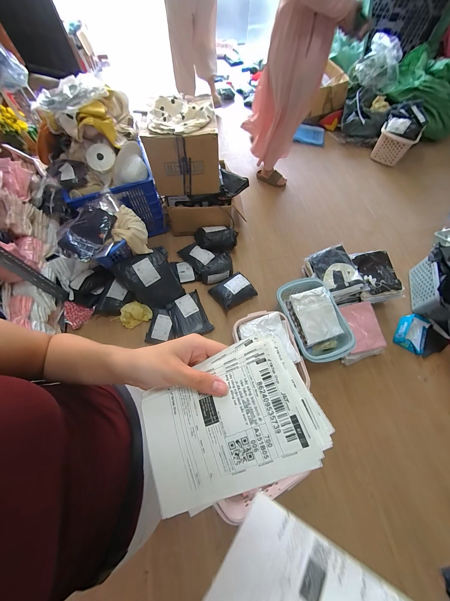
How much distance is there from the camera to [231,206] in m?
1.480

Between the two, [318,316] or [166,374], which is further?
[318,316]

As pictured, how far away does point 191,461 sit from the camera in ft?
0.681

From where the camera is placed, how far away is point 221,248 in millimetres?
1527

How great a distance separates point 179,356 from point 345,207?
2111mm

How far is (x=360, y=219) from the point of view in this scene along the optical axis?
178.1 cm

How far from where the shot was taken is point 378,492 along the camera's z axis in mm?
1050

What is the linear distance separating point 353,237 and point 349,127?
3.954 ft

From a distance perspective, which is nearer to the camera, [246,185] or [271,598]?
[271,598]

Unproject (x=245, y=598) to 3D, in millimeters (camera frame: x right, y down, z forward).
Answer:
(17, 249, 183)

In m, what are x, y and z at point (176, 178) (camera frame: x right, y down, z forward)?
(-0.289, -0.722, 1.296)

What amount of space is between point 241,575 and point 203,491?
0.257ft

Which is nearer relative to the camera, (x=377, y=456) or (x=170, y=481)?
(x=170, y=481)

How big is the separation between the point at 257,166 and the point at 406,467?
220.2 centimetres

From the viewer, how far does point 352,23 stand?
3.518 ft

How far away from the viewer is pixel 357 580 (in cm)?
17.2

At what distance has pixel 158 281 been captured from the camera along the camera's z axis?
1302 mm

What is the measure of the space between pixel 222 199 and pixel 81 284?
3.353ft

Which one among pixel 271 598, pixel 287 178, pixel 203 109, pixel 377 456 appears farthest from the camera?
pixel 287 178

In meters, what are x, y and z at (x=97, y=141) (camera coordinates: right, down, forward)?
(-0.705, -0.878, 1.211)

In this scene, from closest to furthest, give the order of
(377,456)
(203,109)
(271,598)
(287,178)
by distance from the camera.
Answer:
(271,598)
(377,456)
(203,109)
(287,178)

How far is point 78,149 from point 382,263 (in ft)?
6.209

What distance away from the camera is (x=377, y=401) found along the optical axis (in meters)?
1.211
